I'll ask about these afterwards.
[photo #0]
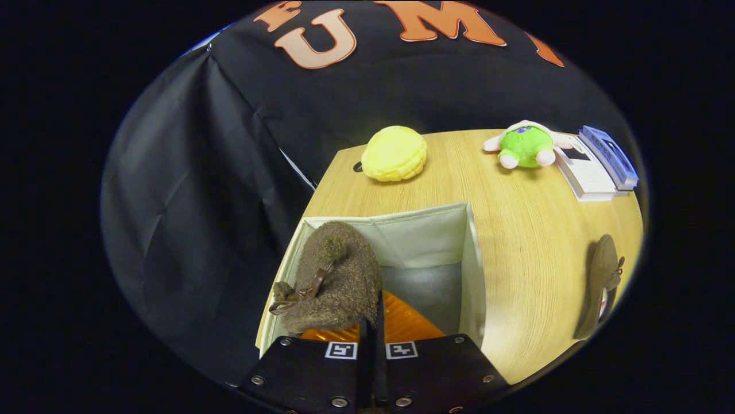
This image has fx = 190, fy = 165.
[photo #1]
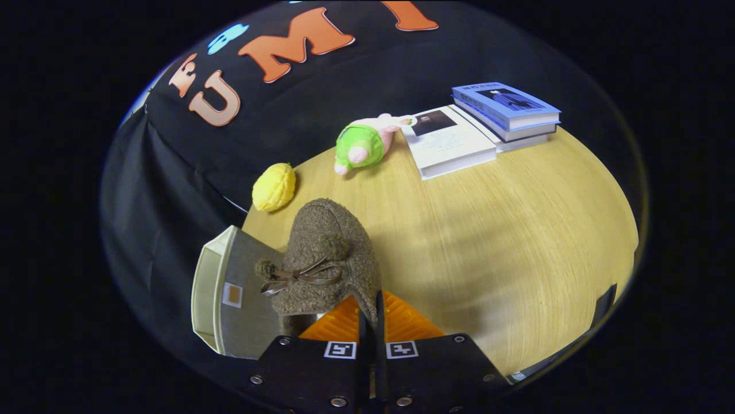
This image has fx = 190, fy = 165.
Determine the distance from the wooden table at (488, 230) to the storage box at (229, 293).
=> about 39.0 cm
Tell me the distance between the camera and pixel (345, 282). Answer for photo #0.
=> about 11.8 cm
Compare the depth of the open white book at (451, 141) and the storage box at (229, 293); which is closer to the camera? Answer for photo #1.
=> the storage box
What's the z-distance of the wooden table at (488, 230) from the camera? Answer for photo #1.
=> about 24.1 cm
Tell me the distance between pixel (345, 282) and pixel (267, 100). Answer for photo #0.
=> about 87.7 cm
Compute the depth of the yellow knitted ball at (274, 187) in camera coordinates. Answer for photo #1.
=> about 48.9 cm
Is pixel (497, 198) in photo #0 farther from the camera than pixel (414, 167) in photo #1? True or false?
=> false
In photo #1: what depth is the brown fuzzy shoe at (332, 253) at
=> about 12.9 cm
